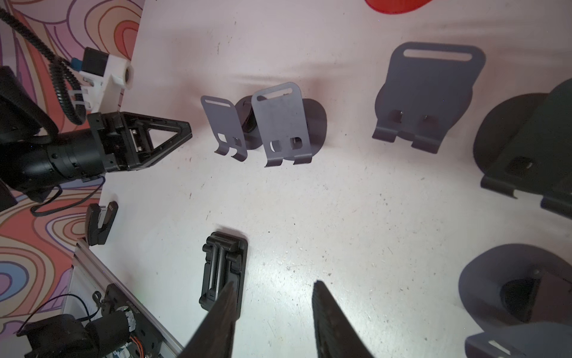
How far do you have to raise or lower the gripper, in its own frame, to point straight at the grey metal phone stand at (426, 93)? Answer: The gripper should go 0.072 m up.
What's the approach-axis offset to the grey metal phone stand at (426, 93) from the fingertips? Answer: Something like 0.120 m.
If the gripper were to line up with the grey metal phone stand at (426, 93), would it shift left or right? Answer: That's right.
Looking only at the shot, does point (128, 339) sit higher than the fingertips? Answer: No.
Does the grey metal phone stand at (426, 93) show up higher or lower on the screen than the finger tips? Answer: In the photo, the grey metal phone stand at (426, 93) appears higher than the finger tips.
